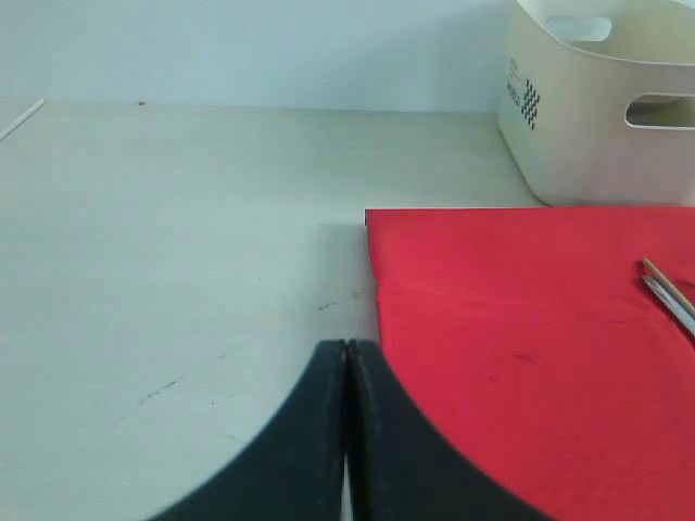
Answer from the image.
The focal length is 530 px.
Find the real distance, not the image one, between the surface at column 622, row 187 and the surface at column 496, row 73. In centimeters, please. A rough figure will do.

The distance is about 24 centimeters.

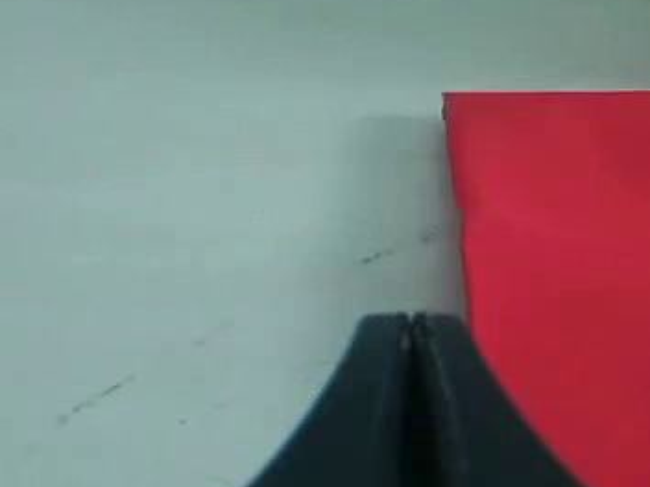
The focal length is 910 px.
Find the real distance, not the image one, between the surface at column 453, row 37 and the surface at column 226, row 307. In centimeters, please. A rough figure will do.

The distance is about 24 centimeters.

